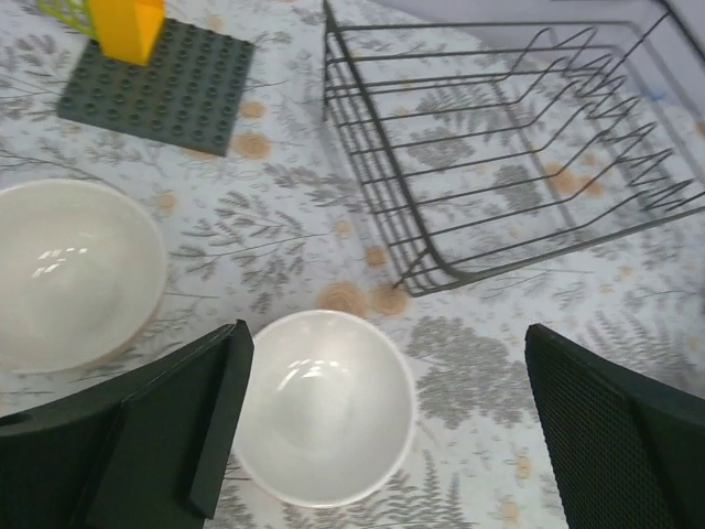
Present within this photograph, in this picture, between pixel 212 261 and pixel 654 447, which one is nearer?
pixel 654 447

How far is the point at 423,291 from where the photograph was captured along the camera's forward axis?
1.215ft

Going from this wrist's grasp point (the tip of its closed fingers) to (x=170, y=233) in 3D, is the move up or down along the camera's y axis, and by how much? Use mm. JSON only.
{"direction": "up", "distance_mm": 44}

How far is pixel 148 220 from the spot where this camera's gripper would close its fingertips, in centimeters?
20.7

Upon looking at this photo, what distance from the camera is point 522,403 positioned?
14.86 inches

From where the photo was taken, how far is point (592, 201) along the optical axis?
0.494m

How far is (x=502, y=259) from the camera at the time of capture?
0.432m

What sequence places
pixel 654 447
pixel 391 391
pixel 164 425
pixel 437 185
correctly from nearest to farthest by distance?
1. pixel 654 447
2. pixel 164 425
3. pixel 391 391
4. pixel 437 185

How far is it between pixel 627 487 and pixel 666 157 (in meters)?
0.606

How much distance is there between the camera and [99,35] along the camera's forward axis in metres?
0.389

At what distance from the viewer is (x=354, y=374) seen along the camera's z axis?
0.349 m

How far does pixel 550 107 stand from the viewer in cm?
53.9

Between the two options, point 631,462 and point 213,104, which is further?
point 213,104

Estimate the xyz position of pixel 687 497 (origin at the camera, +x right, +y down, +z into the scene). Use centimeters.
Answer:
(4.8, 3.3, 6.3)

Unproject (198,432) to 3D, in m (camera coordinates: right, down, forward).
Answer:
(-0.035, 0.039, 0.111)

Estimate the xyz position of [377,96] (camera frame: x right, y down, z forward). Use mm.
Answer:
(26, -169, 478)

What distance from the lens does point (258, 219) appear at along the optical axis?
1.278ft

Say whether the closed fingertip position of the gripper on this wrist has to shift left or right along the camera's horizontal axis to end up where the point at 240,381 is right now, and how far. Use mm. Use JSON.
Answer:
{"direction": "left", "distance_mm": 43}

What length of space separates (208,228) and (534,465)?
31.5 centimetres

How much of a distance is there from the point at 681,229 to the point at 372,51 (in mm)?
401

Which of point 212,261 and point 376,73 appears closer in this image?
point 212,261

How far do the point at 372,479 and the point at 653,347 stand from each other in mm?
322

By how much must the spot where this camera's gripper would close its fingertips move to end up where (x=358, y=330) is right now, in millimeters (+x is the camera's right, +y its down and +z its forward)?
(-6, 24, 170)

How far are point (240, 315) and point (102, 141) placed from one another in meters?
0.178

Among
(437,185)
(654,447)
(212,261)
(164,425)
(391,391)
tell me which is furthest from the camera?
(437,185)

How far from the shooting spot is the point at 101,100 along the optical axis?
389 mm

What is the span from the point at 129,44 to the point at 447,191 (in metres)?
0.295
